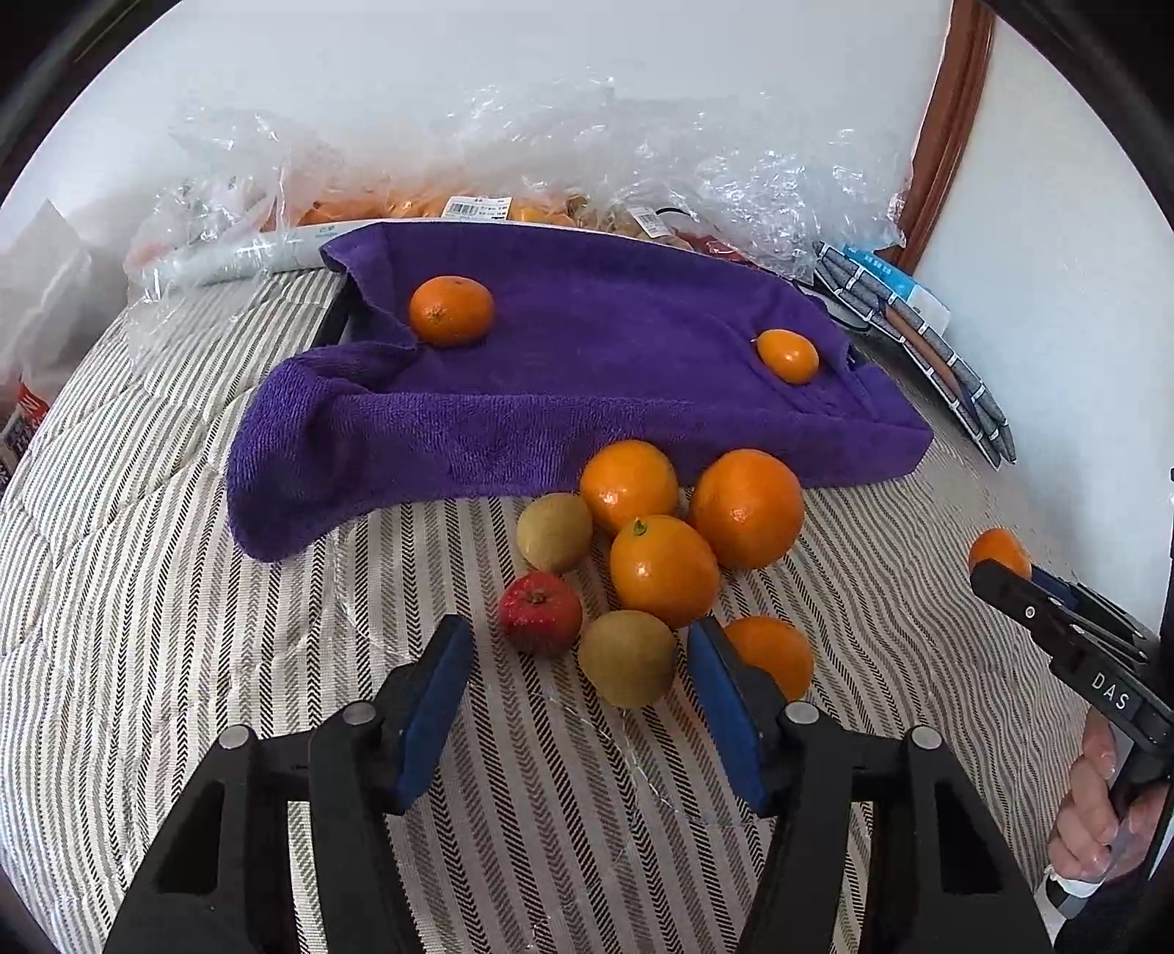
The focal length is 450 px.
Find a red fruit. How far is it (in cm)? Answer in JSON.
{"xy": [541, 611], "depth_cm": 11.6}
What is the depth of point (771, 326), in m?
0.303
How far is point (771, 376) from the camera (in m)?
0.248
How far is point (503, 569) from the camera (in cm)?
14.2
